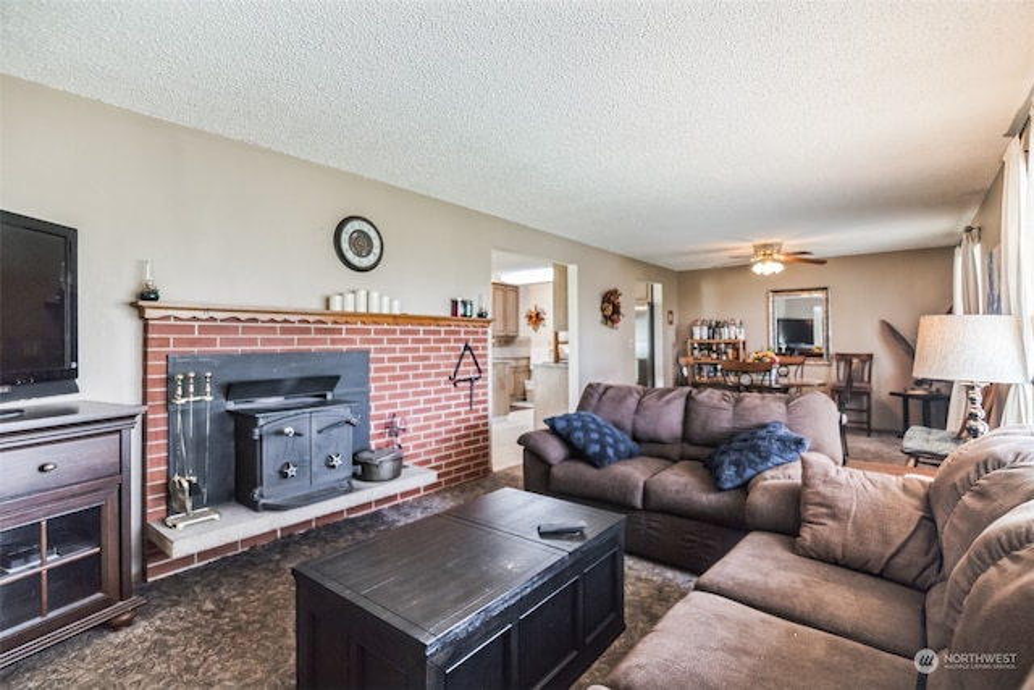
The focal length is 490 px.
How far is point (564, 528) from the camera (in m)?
1.881
